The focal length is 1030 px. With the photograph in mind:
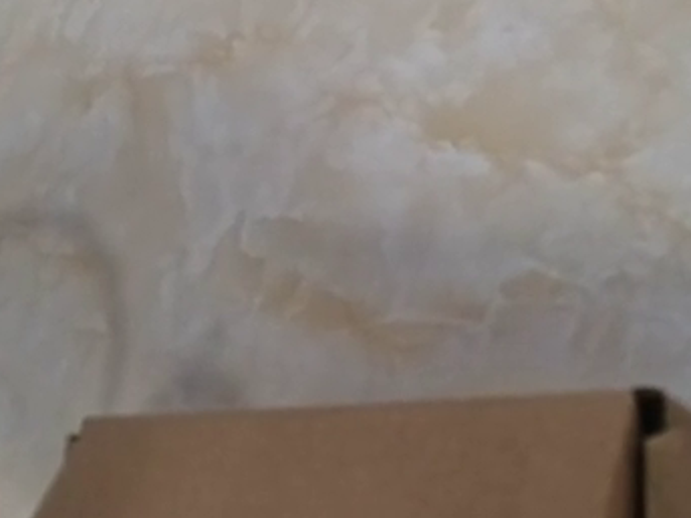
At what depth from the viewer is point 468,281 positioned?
222mm

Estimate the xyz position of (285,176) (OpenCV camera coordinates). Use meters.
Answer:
(-0.015, -0.021, 0.261)

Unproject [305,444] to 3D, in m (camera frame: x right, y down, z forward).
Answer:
(-0.006, 0.029, 0.158)

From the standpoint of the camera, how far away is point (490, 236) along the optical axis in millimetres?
222

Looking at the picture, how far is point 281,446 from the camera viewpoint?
0.526ft

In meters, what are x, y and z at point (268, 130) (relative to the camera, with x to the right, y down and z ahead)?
(-0.020, -0.034, 0.269)

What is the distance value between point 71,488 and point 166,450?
0.020m

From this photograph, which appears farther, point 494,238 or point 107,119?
point 107,119

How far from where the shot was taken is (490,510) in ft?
0.442

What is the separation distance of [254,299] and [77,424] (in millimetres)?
67

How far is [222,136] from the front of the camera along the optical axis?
27.9 centimetres

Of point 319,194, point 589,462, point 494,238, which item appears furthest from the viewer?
point 319,194

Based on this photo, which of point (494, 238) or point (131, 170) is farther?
point (131, 170)

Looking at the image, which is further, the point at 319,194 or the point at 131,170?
the point at 131,170

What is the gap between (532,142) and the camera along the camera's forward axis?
0.732ft

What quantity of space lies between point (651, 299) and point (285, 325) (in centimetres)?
9.0

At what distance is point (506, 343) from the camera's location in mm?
212

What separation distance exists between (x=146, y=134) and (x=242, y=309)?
0.072m

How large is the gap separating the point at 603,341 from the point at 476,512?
0.247ft

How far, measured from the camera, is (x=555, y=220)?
0.214 metres

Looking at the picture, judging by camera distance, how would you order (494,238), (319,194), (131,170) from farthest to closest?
1. (131,170)
2. (319,194)
3. (494,238)

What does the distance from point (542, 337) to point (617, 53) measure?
6.5 cm

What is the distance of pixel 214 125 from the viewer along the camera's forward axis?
0.282m
